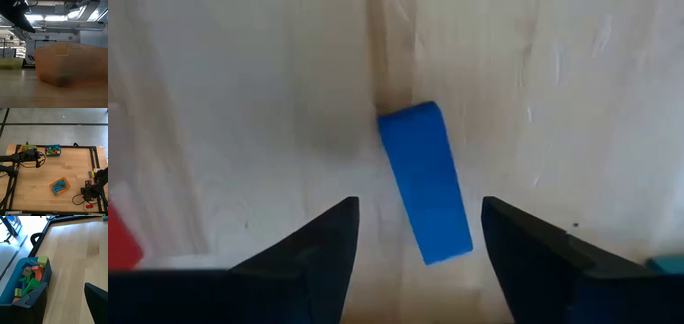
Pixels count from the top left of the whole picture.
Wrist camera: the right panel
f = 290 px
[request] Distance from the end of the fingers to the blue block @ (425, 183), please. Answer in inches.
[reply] 0.7
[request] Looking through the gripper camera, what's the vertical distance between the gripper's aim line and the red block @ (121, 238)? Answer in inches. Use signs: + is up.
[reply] -0.8
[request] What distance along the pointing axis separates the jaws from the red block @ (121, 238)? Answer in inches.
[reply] 0.5
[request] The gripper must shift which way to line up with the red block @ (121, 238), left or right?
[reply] left
